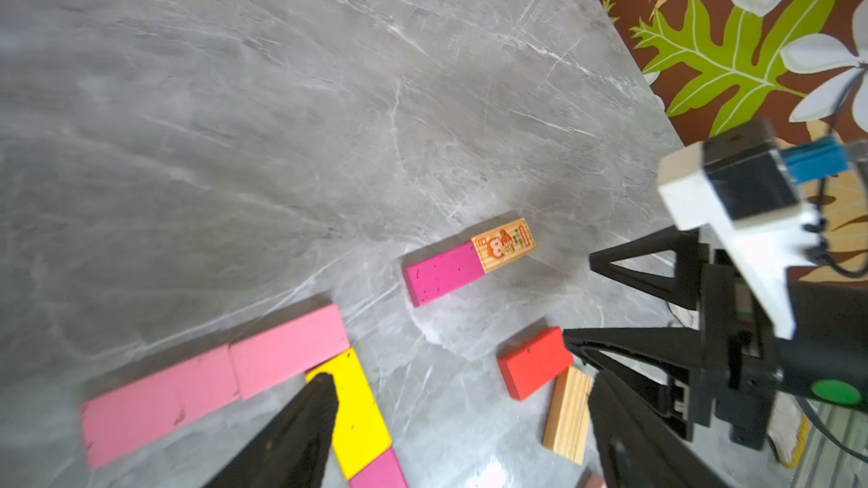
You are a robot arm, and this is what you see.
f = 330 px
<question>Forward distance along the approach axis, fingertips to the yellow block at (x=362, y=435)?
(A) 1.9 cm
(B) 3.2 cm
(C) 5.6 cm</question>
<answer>C</answer>
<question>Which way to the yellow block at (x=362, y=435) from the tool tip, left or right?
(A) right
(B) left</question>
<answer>B</answer>
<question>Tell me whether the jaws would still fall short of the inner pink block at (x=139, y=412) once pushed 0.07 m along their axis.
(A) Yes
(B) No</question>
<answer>B</answer>
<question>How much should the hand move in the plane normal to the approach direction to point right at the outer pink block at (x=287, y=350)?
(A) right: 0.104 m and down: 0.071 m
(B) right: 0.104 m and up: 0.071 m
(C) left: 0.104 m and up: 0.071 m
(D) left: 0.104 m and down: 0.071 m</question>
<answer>D</answer>
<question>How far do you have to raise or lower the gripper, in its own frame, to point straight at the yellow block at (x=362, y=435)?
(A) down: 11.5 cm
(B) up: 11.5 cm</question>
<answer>A</answer>
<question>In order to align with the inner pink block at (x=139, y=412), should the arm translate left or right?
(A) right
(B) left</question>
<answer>B</answer>
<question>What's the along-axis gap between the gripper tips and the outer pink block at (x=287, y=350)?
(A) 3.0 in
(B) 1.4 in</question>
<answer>A</answer>
